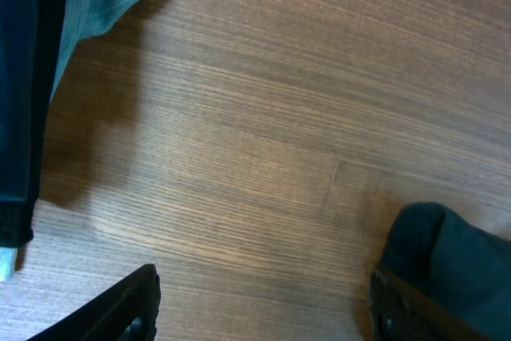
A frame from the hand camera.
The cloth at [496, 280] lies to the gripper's right.
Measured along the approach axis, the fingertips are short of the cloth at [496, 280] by 10.2cm.
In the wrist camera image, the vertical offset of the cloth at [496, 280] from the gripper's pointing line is 10.6cm down.
